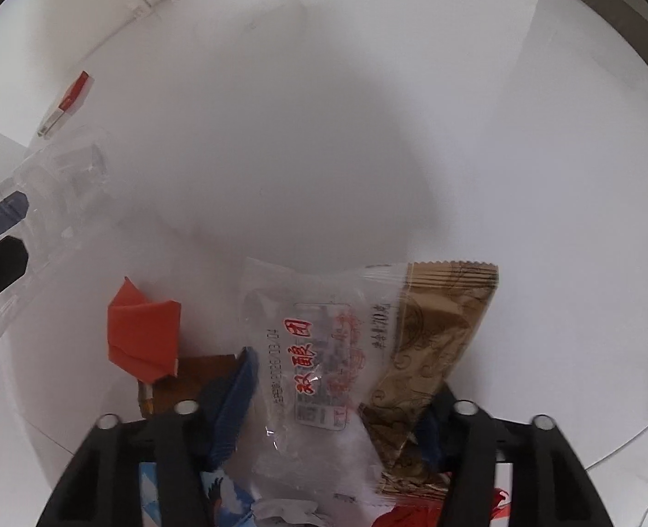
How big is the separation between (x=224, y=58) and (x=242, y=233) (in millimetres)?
182

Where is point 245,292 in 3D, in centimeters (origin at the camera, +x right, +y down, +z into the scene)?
(-4.1, 1.5, 14.3)

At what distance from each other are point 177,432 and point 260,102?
195 mm

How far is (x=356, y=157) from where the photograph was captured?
15.0 centimetres

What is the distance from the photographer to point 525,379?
110 mm

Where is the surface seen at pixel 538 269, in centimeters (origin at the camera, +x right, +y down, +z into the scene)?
(11.4, 0.1, 11.9)

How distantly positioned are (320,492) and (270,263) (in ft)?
0.417

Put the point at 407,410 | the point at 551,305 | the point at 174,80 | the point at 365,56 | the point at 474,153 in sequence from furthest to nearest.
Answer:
the point at 174,80 > the point at 365,56 > the point at 474,153 > the point at 551,305 > the point at 407,410

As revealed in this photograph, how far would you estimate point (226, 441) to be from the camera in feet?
0.236

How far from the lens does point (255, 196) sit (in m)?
0.156

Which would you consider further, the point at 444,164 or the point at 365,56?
the point at 365,56

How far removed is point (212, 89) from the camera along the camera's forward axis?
18.8 centimetres

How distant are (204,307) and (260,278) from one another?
4.0cm

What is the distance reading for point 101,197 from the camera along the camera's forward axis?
0.627ft

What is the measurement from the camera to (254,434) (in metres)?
0.126

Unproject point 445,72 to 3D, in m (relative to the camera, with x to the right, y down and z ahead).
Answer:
(0.084, -0.136, 0.153)

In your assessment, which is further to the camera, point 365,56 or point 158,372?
point 365,56

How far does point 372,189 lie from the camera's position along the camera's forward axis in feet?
0.474

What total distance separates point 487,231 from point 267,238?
11.7 centimetres

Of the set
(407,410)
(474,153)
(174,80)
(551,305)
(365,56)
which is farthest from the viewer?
(174,80)

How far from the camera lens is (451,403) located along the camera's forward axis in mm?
77

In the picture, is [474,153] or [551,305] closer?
[551,305]

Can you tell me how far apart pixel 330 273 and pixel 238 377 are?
0.068 meters
